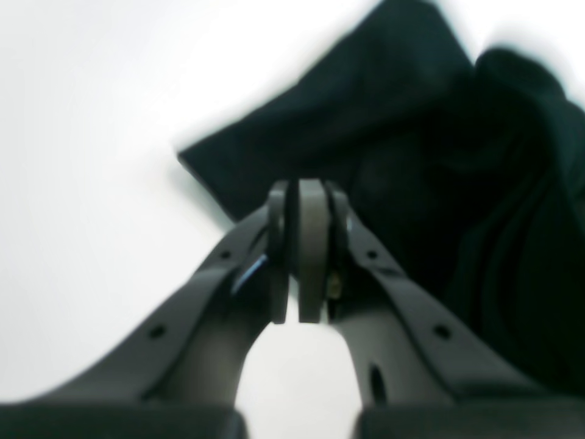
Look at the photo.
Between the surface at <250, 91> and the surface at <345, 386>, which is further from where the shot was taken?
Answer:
The more distant is the surface at <250, 91>.
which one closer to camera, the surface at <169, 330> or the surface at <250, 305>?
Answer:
The surface at <169, 330> is in front.
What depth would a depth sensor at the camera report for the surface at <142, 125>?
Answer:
The camera is 24.8 centimeters from the surface at <142, 125>.
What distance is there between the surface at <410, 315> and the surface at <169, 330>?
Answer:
About 4.6 centimeters.
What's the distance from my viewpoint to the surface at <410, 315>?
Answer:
It's 6.5 centimeters away.
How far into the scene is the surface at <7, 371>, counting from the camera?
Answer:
Estimated at 19.1 centimeters.
